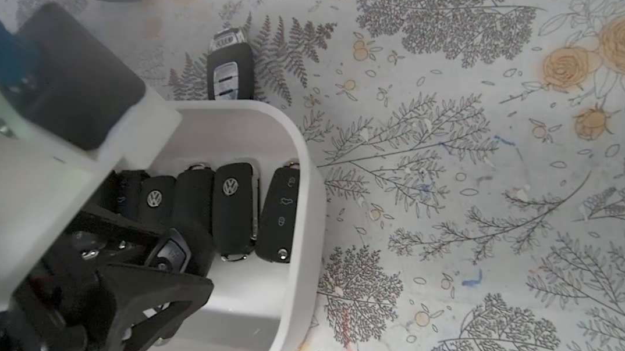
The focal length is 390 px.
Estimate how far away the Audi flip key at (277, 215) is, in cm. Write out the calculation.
True size ≈ 6.5 cm
Edge pixels: (271, 261), (285, 164)
Size in pixels = √((285 − 271)² + (261 − 164)²) = 98 px
Distance from the camera = focal length × true size ÷ size in pixels = 390 × 6.5 ÷ 98 = 25.9 cm
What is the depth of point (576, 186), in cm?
24.0
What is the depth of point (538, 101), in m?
0.26
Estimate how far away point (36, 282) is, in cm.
14.3
